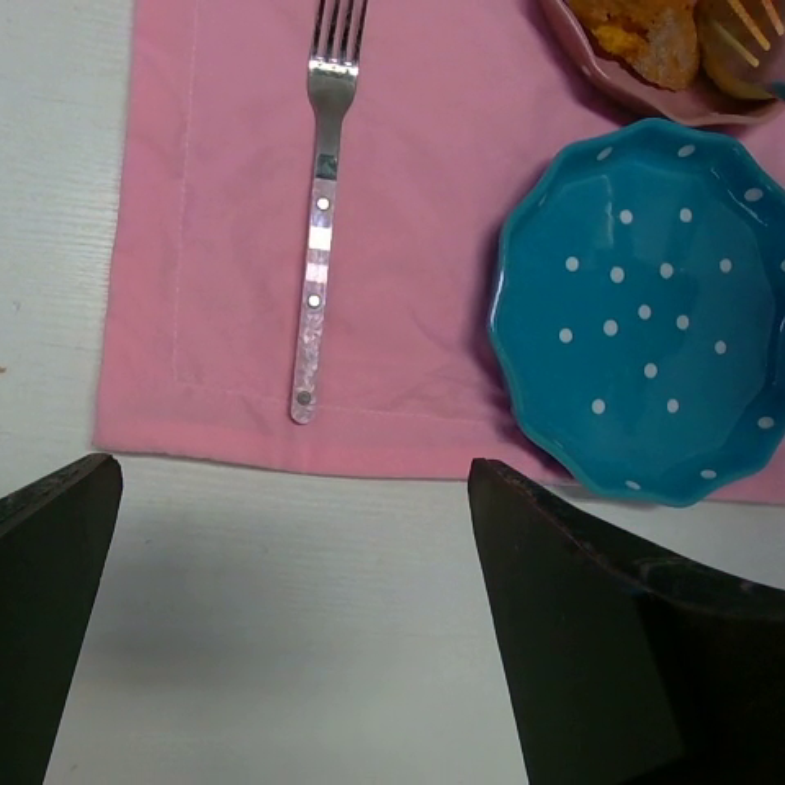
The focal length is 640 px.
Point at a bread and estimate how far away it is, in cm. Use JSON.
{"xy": [651, 33], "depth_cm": 31.9}
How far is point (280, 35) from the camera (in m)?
0.301
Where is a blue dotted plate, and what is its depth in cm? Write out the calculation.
Pixel: (659, 309)
Edges: (632, 497), (684, 128)
Size in the image = sqrt((684 - 632)^2 + (497 - 128)^2) = 373 px
Physical size ≈ 19.0 cm
Depth = focal length * physical size / size in the image = 640 * 19.0 / 373 = 32.6 cm
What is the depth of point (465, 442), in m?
0.322
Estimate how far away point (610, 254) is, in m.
0.333
